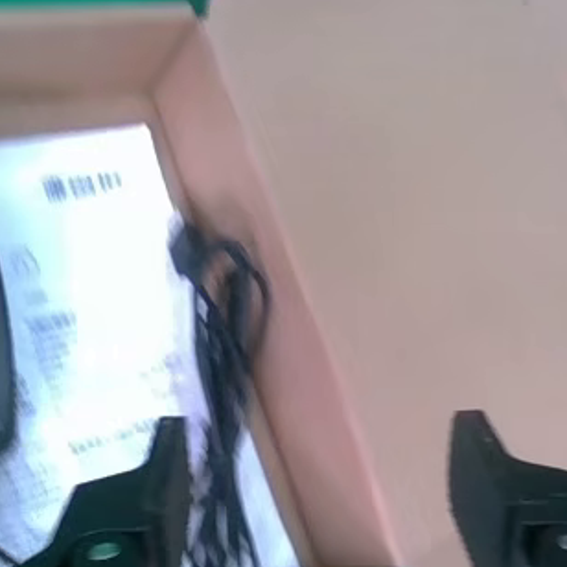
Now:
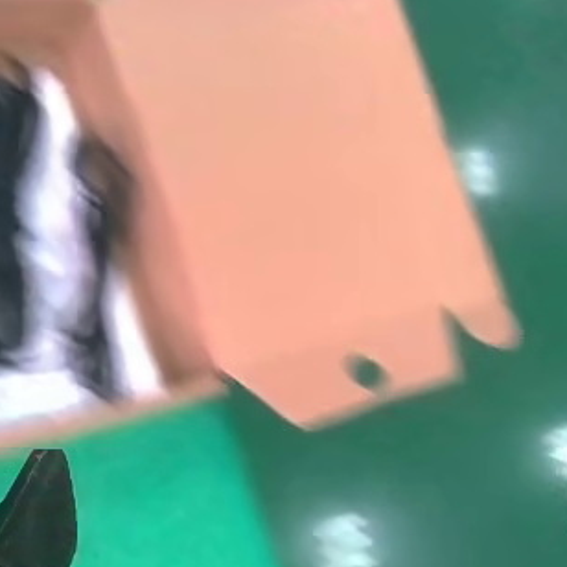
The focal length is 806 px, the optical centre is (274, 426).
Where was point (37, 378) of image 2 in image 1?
out of view
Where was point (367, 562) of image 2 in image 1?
out of view
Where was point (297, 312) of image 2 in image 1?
hidden
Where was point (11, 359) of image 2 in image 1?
out of view
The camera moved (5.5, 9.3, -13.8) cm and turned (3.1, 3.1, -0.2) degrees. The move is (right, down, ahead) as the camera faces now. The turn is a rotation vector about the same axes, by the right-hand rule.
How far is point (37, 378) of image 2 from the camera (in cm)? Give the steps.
In image 1: out of view, so can't triangulate
Depth ≈ 44.4 cm
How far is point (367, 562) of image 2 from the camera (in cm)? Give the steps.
In image 1: out of view, so can't triangulate
Depth ≈ 55.3 cm
